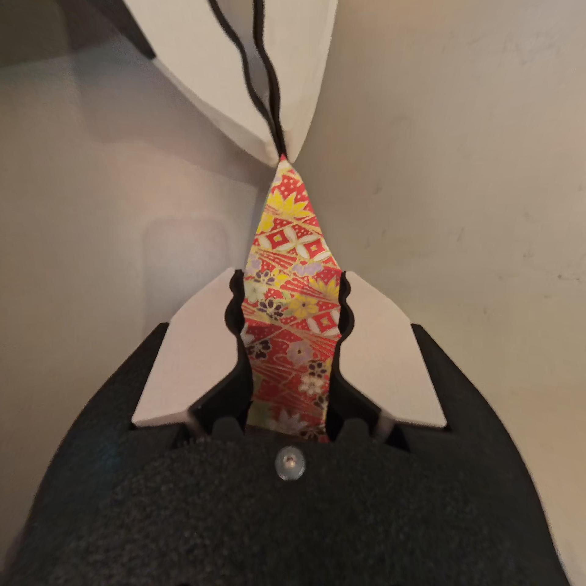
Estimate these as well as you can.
What's the length of the vector from point (10, 520) to point (233, 274)? (Unit: centimeters) Round it.
Answer:
Between point (10, 520) and point (233, 274), the distance is 18 cm.
what is distance of point (18, 311) to the camera
(Unit: centimeters) Round it.
Answer:
Relative to the camera, point (18, 311) sits at a depth of 14 cm.
depth from camera for point (214, 428)
(Unit: centimeters) Round it.
Answer:
The distance from the camera to point (214, 428) is 6 cm.
What is the Euclidean distance between point (399, 236) and point (301, 27)? (Unit: centimeters) Round it.
Answer:
The direct distance between point (399, 236) and point (301, 27) works out to 11 cm.
Quick one: point (233, 274) or point (399, 236), which is farther out from the camera?
Answer:
As for point (399, 236) and point (233, 274), the farther away is point (399, 236).
please estimate depth for point (301, 27)
(Unit: centimeters) Round it.
Answer:
Point (301, 27) has a depth from the camera of 8 cm.
How far do you reckon point (362, 234) is from point (18, 311)? (Unit: centimeters) Round it.
Answer:
The straight-line distance between point (362, 234) and point (18, 311) is 21 cm.
What's the distance to point (10, 520) from the camera position? (Unit: centimeters) Round it.
Answer:
The camera is separated from point (10, 520) by 13 cm.
